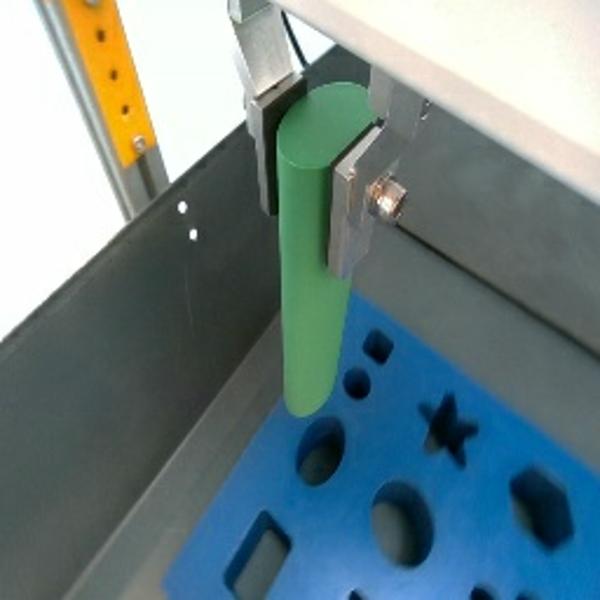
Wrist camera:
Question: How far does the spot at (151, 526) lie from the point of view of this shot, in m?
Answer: 0.297 metres

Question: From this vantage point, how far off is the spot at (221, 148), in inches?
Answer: 11.2 inches

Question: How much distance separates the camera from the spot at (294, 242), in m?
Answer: 0.136 metres

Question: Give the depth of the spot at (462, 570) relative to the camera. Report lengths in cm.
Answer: 23.5 centimetres

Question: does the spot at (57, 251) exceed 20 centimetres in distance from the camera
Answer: yes

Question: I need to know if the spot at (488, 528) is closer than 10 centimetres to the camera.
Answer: no

